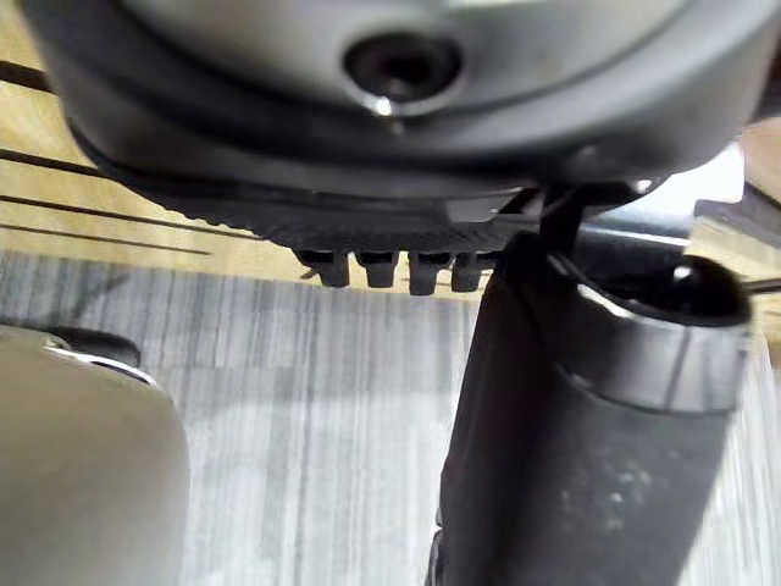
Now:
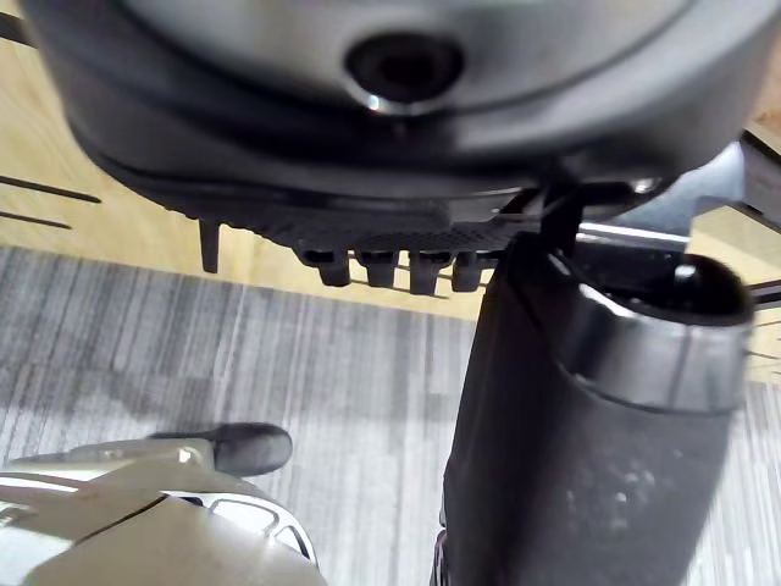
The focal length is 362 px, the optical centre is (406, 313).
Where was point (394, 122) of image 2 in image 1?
moved
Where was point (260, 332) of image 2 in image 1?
[350, 346]
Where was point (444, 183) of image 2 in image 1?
on the gripper
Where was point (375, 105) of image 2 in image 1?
moved
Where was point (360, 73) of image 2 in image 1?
on the gripper
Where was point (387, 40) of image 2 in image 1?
on the gripper
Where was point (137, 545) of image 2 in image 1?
hidden
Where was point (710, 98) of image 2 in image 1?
on the gripper
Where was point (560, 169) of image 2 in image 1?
on the gripper
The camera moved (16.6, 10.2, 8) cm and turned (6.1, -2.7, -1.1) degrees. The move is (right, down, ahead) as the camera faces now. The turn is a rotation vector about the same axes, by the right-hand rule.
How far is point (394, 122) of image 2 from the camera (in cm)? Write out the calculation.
In image 1: it moved, so can't triangulate
Estimated depth ≈ 4.6 cm
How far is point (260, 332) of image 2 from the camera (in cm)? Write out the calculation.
In image 1: (350, 346)
Lens distortion: small
Without the rotation = (350, 346) rotated by (-6.1, 2.7, 1.1) degrees = (366, 384)
Parallax in x = 366 - 260 = 106 px
Pixels from centre = 366 - 406 = -40 px
Depth = (focal length * move right - pixels from centre * move ahead) / parallax = (362 * 16.6 - (-40) * 8) / 106 = (6009.2 - (-320)) / 106 = 6329.2 / 106 = 59.7 cm
